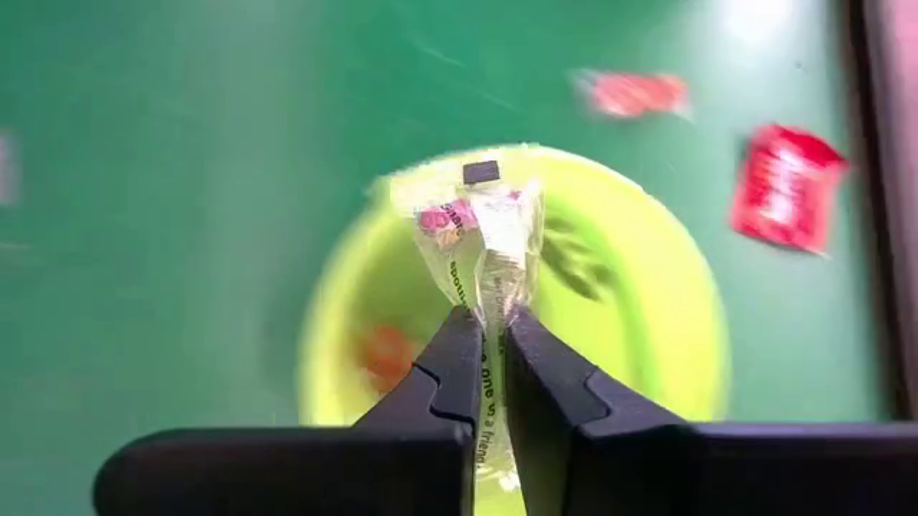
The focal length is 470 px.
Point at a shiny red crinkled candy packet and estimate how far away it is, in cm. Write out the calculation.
Location: (795, 166)
Edges: (774, 243), (803, 132)
Size in pixels = sqrt((803 - 774)**2 + (243 - 132)**2) = 115 px
True size ~ 8.2 cm
Distance = focal length * true size / size in pixels = 470 * 8.2 / 115 = 33.5 cm
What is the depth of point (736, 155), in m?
0.316
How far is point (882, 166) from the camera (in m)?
0.337
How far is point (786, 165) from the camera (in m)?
0.319
